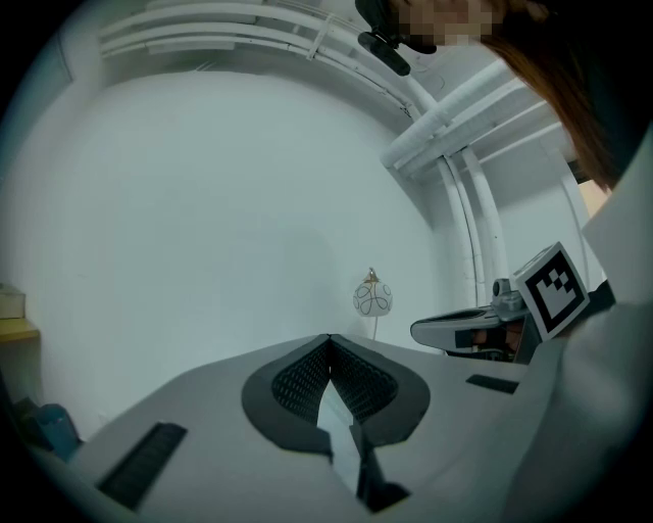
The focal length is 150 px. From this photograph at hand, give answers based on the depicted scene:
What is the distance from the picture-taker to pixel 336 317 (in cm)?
63.5

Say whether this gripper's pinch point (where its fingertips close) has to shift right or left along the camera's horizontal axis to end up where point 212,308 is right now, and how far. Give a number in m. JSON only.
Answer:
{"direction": "left", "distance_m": 0.400}

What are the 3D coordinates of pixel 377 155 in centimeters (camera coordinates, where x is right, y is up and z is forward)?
(36.5, 77.9, 98.4)

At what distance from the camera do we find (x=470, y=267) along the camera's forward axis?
27.14 inches

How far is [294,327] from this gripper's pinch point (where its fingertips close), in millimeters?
504

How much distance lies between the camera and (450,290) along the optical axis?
997 millimetres

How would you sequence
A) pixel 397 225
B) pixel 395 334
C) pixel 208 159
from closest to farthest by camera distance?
pixel 208 159 < pixel 395 334 < pixel 397 225

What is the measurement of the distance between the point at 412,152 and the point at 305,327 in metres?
1.33

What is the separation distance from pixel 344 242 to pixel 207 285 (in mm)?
585

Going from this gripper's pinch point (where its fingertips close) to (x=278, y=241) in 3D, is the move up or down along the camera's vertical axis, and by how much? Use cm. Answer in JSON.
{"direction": "up", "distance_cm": 12.9}

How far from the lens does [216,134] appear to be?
51.7 centimetres

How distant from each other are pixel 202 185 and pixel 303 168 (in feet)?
1.52

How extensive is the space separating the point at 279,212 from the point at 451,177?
3.638 ft

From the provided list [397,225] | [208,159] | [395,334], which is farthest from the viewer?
[397,225]

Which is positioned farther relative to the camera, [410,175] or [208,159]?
[410,175]

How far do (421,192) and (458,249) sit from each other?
585mm

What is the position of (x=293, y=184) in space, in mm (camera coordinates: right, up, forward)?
(-157, 349, 652)

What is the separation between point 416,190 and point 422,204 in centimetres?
13.5

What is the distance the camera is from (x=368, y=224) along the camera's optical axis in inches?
31.75

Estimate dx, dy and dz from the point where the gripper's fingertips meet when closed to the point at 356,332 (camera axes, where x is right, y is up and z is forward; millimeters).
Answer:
(125, -278, 556)

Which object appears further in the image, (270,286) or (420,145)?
(420,145)

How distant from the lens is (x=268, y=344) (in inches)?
19.63

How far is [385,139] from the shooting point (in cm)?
110.1

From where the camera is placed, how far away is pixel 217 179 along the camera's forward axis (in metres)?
0.51

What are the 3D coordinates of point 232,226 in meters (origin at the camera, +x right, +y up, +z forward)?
(-0.357, 0.129, 0.515)

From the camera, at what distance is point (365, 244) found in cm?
77.3

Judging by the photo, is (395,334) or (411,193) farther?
(411,193)
